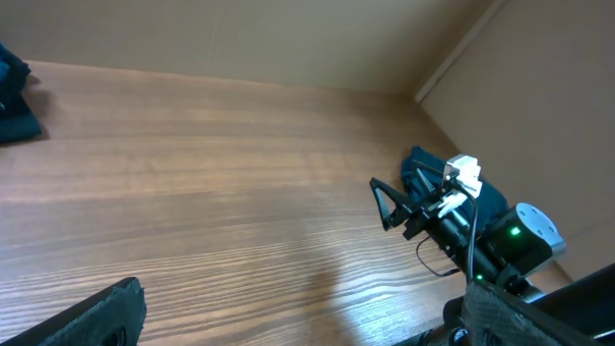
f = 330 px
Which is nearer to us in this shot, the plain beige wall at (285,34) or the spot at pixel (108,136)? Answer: The spot at pixel (108,136) sits closer.
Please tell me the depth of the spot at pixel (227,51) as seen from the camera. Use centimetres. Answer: It's roughly 82.4 cm from the lens.
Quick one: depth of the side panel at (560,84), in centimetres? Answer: Its depth is about 83.8 cm.
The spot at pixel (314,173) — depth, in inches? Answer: I'd say 29.4 in.
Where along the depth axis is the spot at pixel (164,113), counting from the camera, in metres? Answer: Around 0.712 m.
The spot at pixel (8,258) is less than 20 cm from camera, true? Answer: no
